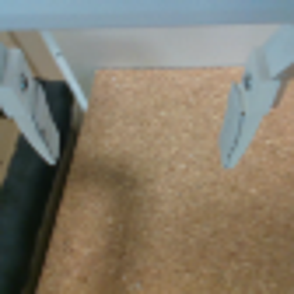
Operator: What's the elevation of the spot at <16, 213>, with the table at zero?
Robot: 15.6 centimeters
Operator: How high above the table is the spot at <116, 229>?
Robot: 0.0 centimeters
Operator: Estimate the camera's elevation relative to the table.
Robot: 34.1 centimeters
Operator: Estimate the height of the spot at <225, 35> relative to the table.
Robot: 3.9 centimeters
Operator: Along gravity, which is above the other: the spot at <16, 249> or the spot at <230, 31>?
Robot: the spot at <16, 249>
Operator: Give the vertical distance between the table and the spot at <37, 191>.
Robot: 15.4 centimeters
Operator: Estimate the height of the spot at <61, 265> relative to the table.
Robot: 0.0 centimeters
